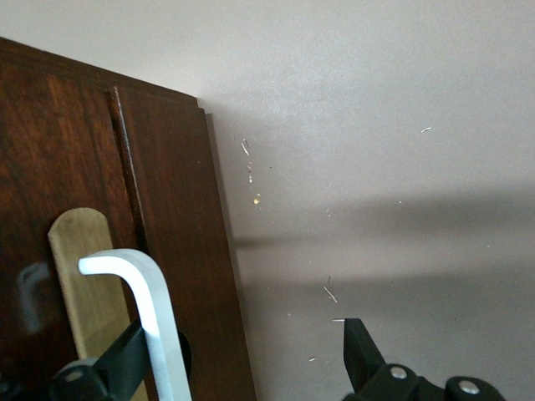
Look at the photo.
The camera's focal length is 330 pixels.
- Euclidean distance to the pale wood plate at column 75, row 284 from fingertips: 0.082 metres
